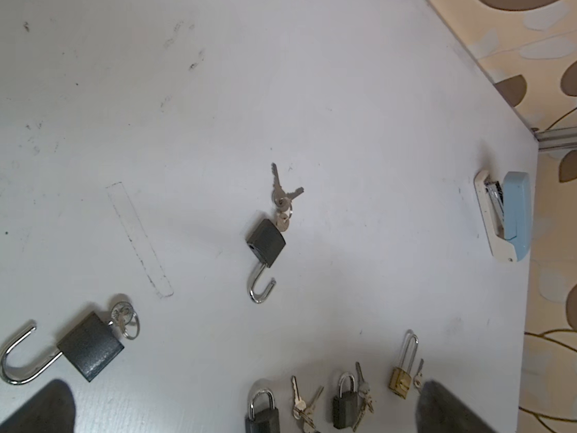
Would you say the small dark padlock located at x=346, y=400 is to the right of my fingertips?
yes
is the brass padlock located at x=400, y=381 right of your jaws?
yes
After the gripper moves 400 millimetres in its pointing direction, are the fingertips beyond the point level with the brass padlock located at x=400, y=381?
yes
